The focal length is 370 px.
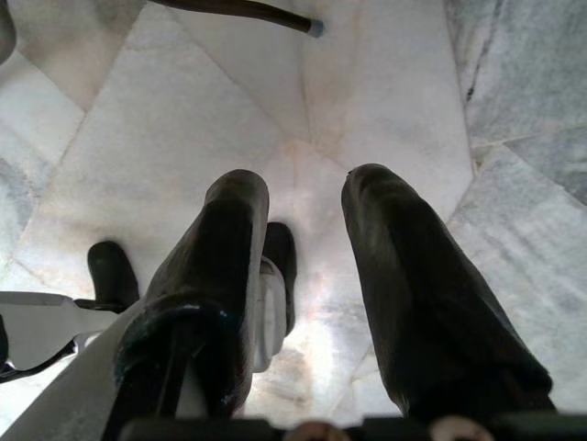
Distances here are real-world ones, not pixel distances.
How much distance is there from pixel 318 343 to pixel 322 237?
189mm

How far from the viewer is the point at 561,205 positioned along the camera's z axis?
2.113ft

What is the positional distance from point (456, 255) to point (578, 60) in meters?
0.77

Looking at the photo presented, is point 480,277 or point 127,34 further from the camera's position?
point 127,34

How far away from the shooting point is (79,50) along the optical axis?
67.0 centimetres

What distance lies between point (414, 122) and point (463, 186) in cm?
14.4

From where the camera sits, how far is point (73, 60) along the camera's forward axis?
0.67 metres

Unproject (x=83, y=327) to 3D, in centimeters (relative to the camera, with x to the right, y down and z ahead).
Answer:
(-26.7, 14.3, 46.9)

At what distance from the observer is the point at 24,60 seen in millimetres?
677

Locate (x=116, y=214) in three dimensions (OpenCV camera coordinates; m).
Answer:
(-0.321, -0.003, 0.668)

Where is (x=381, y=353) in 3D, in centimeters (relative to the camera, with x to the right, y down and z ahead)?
(2.1, 3.3, 8.7)

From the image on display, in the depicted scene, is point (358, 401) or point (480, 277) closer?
point (480, 277)

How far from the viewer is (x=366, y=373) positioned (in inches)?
25.67

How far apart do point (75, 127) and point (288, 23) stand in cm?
42.8

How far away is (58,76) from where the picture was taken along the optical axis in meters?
0.67

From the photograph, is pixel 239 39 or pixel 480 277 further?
pixel 239 39

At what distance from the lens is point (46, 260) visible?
0.67m

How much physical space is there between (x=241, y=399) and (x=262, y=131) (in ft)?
1.97

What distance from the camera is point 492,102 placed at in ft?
2.09

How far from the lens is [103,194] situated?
2.202 ft

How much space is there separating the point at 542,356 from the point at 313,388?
16.51 inches
